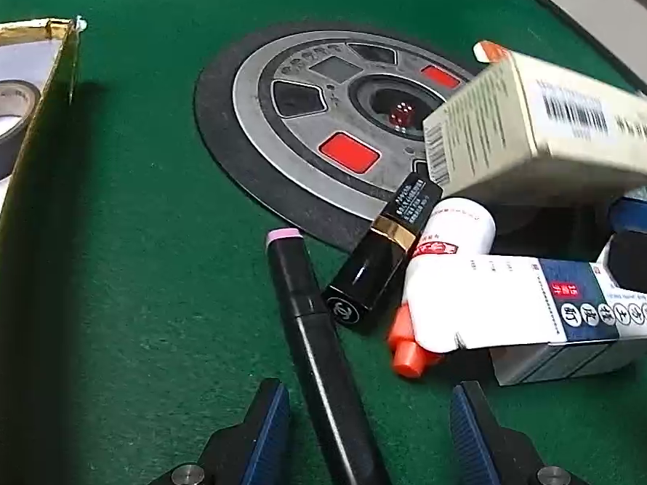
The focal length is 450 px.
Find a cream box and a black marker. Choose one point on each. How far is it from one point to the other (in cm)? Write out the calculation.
Cream box: at (548, 132), depth ~ 13.9 cm
Black marker: at (344, 423), depth ~ 12.3 cm
Difference across the image ~ 11.4 cm
Depth difference = 13.9 - 12.3 = 1.6 cm
Straight-line distance = sqrt(difference across the image**2 + depth difference**2) = sqrt(11.4**2 + 1.6**2) = 11.5 cm
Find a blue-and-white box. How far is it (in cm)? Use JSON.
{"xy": [548, 307], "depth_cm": 14.3}
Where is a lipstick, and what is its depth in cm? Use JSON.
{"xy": [381, 263], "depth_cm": 15.5}
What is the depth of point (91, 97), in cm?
18.2
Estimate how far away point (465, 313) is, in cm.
13.4
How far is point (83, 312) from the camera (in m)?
0.128
